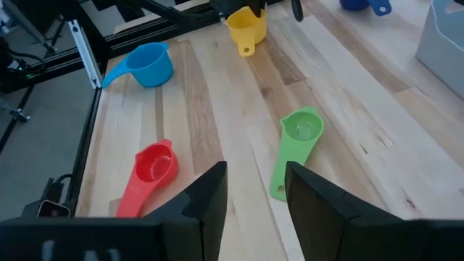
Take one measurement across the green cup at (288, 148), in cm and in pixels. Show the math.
True span: about 12.7 cm
Endpoints: (269, 186), (312, 106)
Span in pixels = sqrt((312 - 269)^2 + (186 - 106)^2) = 91 px
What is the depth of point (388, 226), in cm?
4.4
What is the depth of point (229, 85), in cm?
43.5
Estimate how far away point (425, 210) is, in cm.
24.6
